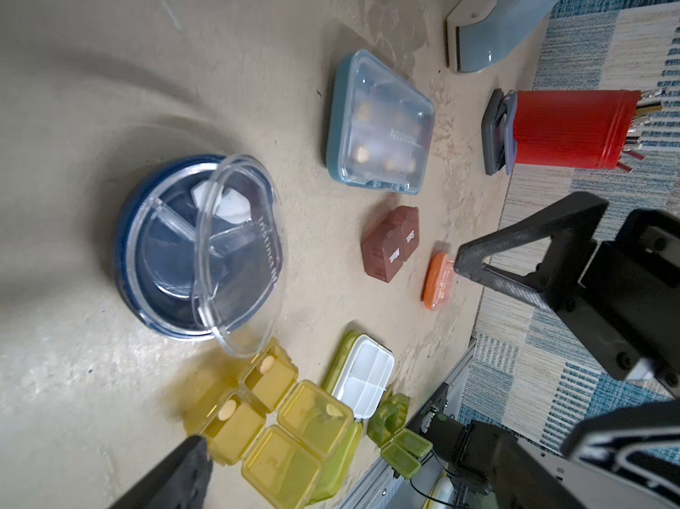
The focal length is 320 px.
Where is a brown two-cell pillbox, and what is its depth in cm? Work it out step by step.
Location: (390, 246)
Endpoints: (365, 272), (417, 208)
Apparent size = sqrt((417 - 365)^2 + (272 - 208)^2) = 82 px
True size: about 6.4 cm
Distance = focal length * true size / apparent size = 320 * 6.4 / 82 = 25.0 cm
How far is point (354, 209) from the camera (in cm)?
22.6
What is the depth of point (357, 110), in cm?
17.5
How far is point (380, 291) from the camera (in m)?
0.292
